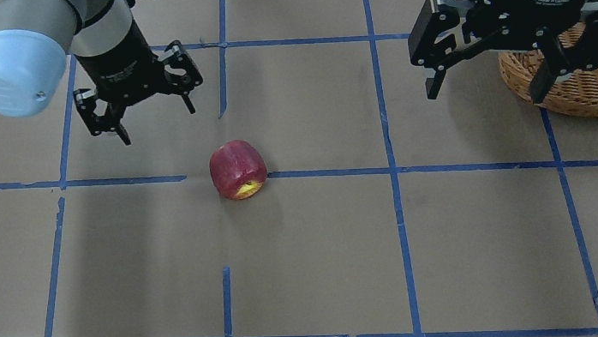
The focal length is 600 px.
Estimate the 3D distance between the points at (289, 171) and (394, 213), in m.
0.159
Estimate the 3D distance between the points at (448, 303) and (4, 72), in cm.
62.8
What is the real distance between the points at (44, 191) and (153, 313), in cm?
25.4
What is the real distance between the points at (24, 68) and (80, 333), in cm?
44.4
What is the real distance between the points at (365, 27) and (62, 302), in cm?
64.0
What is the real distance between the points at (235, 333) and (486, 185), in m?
0.418
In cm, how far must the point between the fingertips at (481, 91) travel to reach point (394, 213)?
32.2
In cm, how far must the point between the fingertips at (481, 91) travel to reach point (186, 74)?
32.7
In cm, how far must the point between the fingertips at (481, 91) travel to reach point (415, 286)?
33.9
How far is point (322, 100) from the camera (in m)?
0.930
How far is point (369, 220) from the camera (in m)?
0.844
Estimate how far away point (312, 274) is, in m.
0.817
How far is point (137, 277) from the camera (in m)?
0.831
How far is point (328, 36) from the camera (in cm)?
97.8
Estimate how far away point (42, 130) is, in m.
0.938
